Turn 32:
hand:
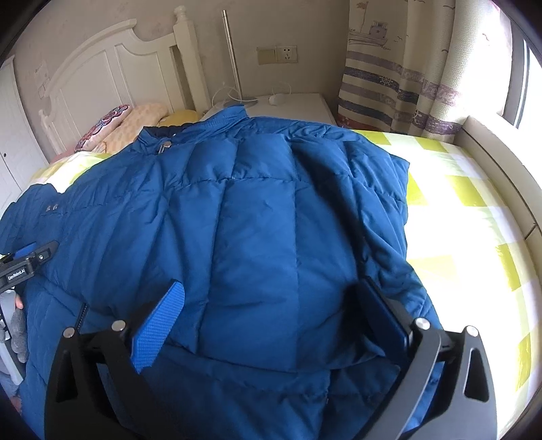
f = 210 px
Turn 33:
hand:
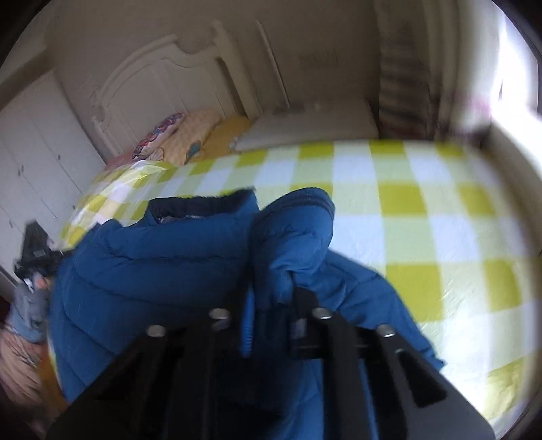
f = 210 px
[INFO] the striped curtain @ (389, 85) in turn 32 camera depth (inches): 17.5
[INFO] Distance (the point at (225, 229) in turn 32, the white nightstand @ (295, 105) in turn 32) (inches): 29.9
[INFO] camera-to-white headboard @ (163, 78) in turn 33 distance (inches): 35.5
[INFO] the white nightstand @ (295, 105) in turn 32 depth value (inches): 28.1
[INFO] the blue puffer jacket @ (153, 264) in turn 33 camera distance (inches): 7.2
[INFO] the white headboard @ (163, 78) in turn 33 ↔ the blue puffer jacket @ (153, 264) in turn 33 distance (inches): 50.3
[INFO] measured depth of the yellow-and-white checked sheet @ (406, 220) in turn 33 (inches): 7.1
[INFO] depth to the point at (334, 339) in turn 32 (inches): 3.6
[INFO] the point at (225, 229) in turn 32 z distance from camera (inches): 5.0
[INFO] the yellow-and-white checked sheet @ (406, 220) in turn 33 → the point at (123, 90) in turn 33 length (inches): 67.9
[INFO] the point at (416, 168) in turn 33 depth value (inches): 8.5
